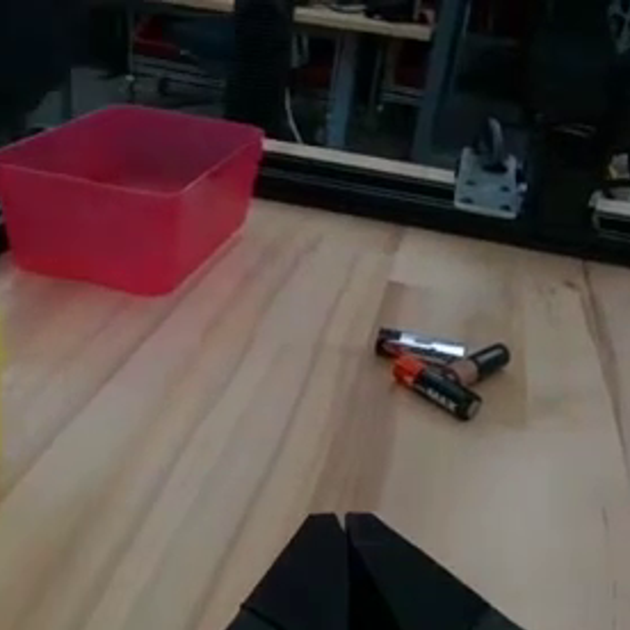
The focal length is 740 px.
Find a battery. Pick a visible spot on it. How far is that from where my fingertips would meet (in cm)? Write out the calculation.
Where the fingertips would meet: pixel (345, 547), depth ≈ 11.0 cm
Battery: pixel (421, 377), depth ≈ 38.7 cm
Ahead = object depth - fingertip depth = 38.7 - 11.0 = 27.7 cm
Right of the fingertips ≈ 6.5 cm
Down from the fingertips ≈ -4.0 cm
Straight-line distance = √(ahead² + right² + down²) = √(27.7² + 6.5² + (-4.0)²) = 28.7 cm
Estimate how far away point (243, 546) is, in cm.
28.7
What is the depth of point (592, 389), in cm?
41.4
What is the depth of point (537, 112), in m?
0.543
